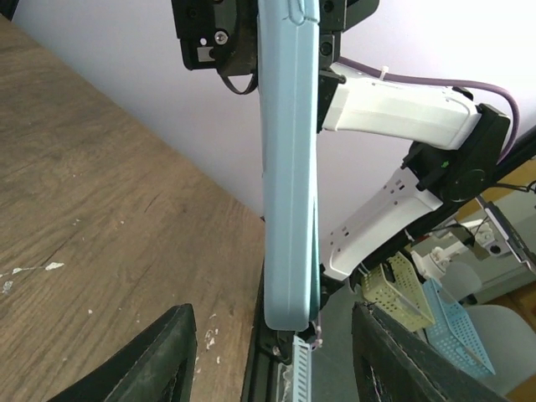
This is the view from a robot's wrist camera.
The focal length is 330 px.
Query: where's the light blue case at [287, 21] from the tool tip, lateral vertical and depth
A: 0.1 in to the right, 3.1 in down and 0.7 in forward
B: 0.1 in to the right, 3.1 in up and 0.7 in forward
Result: B
